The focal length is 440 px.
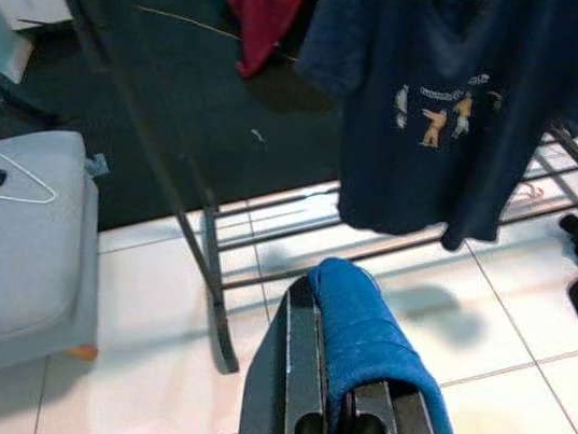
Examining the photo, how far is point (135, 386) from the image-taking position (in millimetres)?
1033

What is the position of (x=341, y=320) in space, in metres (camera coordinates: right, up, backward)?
(0.010, -0.019, -0.081)

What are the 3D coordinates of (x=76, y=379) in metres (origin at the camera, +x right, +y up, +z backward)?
(-0.512, -0.392, -1.056)

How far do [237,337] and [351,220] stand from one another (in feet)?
1.40

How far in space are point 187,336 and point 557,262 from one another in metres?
0.96

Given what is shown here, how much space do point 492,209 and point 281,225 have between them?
0.63m

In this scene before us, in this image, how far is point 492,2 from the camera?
0.54 meters

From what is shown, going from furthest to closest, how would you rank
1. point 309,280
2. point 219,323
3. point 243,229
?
point 243,229, point 219,323, point 309,280

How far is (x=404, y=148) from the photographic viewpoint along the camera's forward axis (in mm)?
725

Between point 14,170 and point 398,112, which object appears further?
point 14,170

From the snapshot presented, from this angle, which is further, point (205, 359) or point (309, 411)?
point (205, 359)

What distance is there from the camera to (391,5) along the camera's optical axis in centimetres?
59.4

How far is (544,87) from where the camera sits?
59.1 centimetres

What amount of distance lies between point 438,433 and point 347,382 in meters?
0.02

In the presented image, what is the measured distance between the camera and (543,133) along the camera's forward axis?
649 millimetres

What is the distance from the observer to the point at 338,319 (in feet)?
0.27

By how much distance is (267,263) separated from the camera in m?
1.20

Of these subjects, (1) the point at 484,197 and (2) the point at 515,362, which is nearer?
(1) the point at 484,197

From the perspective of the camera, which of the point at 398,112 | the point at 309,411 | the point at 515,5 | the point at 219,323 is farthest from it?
the point at 219,323

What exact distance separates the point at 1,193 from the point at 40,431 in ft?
1.78

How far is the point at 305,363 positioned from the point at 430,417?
21 mm

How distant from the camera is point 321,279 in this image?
0.319 feet

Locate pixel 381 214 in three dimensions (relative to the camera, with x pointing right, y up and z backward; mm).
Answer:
(181, 5, -854)
